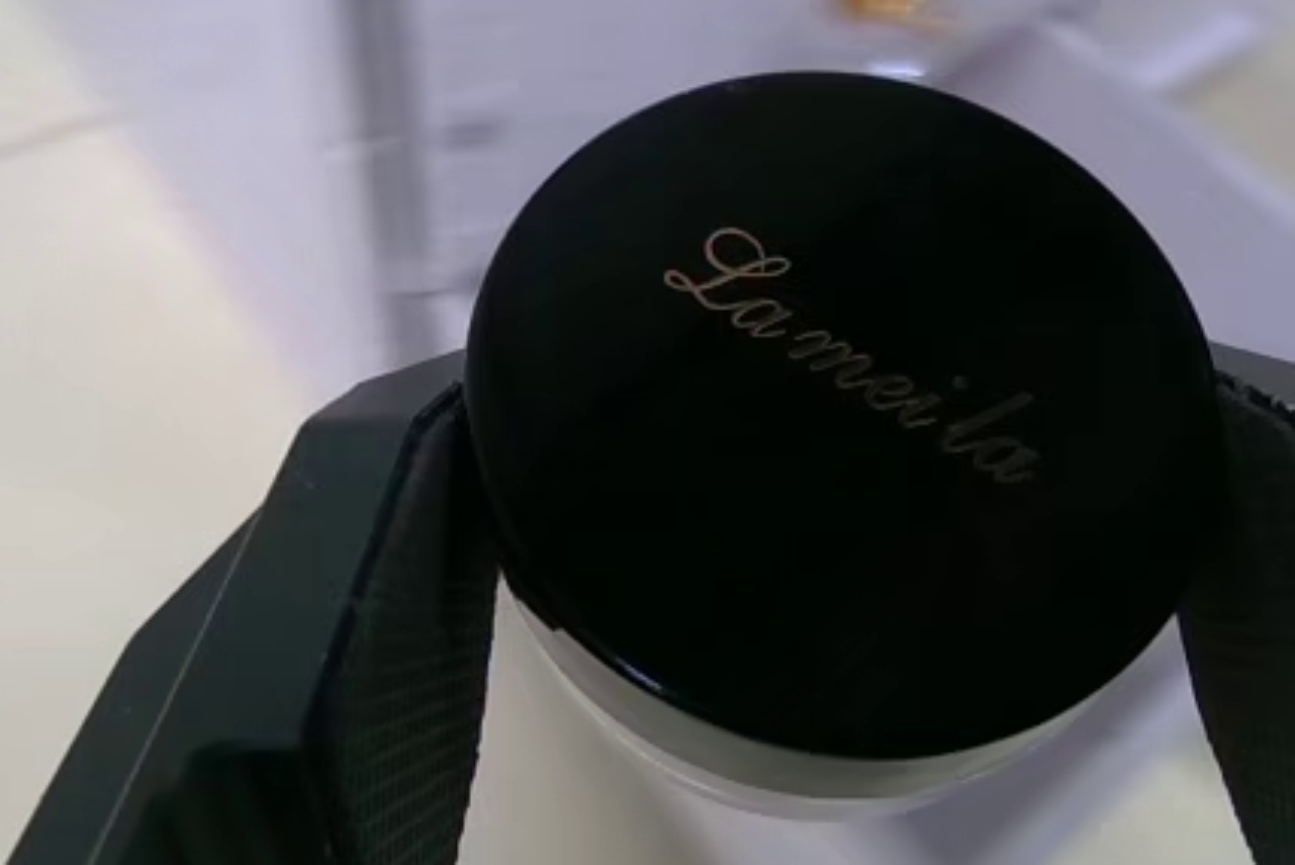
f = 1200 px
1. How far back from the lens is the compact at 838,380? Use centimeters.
about 8.0 centimetres
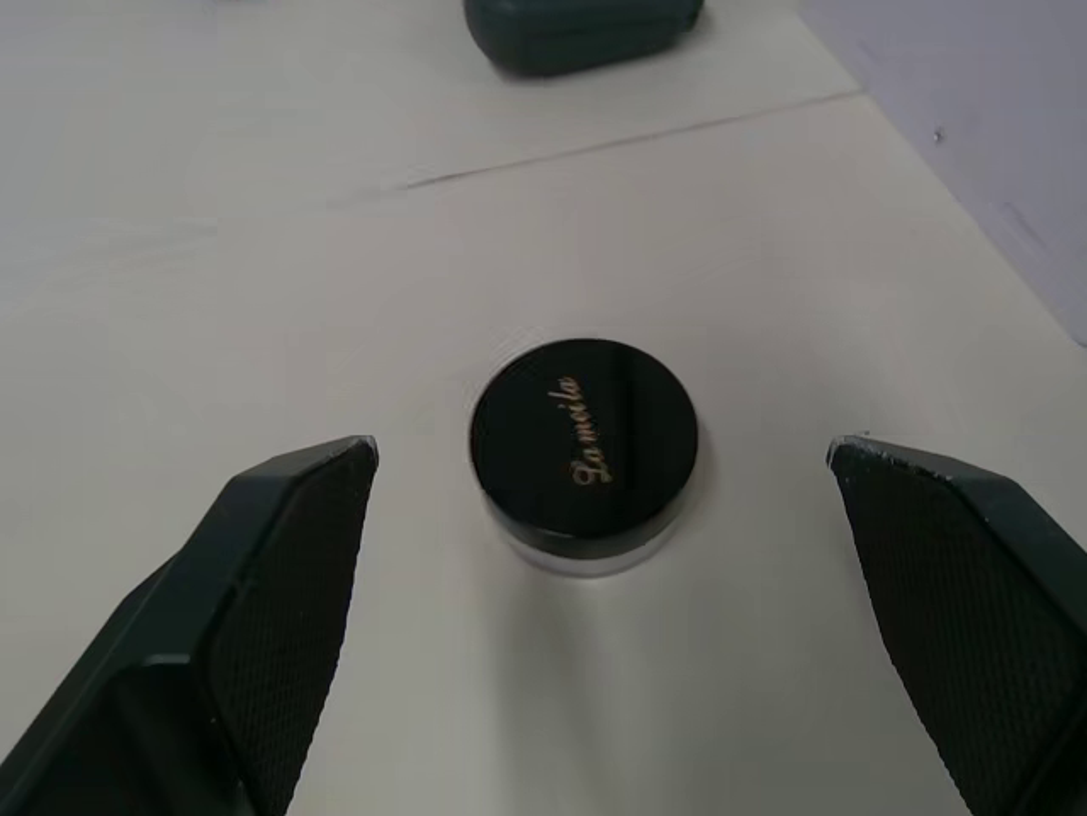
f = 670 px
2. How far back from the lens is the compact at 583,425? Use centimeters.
about 16.0 centimetres
